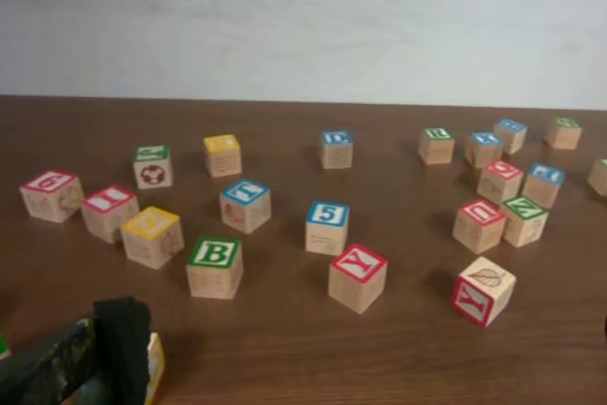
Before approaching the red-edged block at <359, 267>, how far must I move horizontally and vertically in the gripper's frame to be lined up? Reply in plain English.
Move 3 millimeters to the left and 127 millimeters down.
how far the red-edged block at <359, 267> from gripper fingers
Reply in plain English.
Looks like 212 millimeters.
